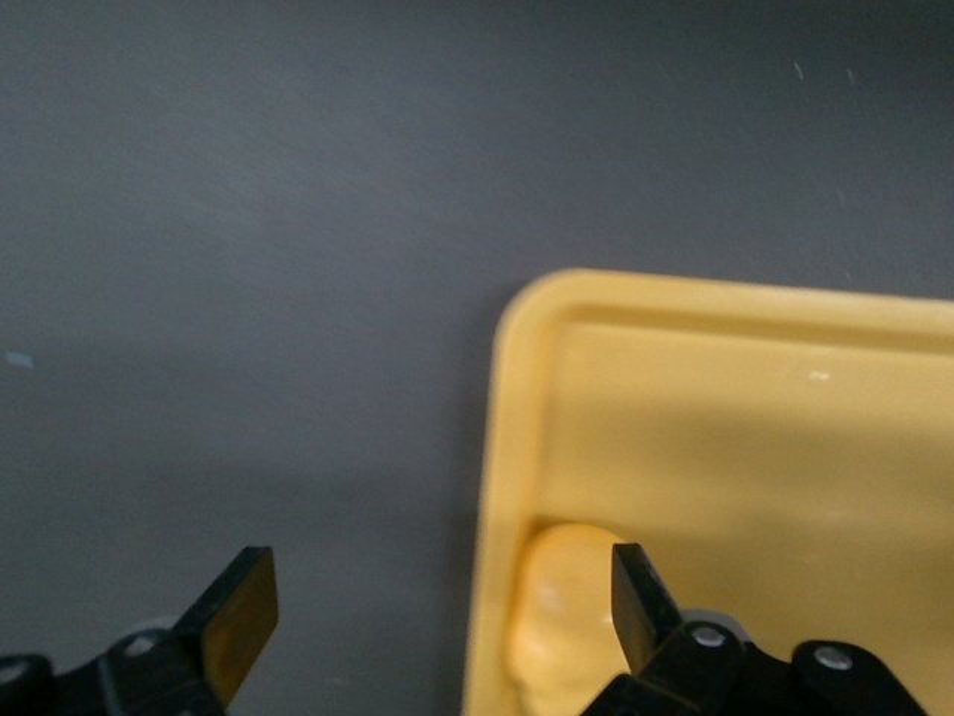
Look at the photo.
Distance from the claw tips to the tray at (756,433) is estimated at 187 mm.
